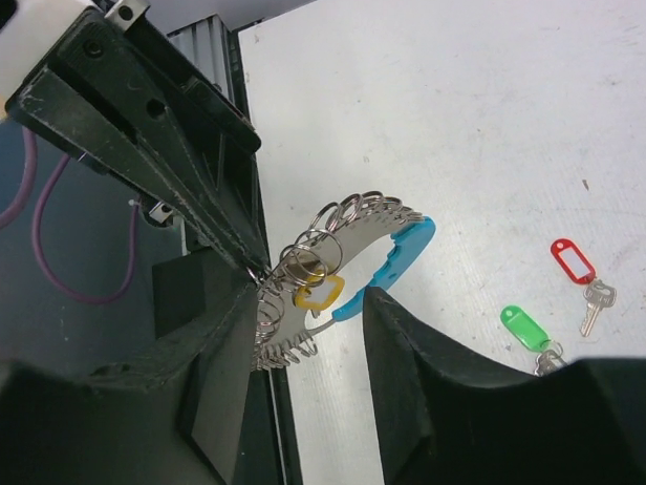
- I need the actual distance from point (x=427, y=479) to point (x=50, y=123), not the on-screen one. I need it in inches.
= 7.5
- Could you figure out which of point (x=571, y=103) and point (x=238, y=213) is farther away?
= point (x=571, y=103)
- What's the spatial distance between point (x=634, y=68) and point (x=571, y=103) in inches?
= 2.8
- Ranking point (x=174, y=206) and point (x=634, y=68) by distance from the camera, which comes out farther?
= point (x=634, y=68)
- Is point (x=199, y=290) farther from the camera than point (x=50, y=123)?
= yep
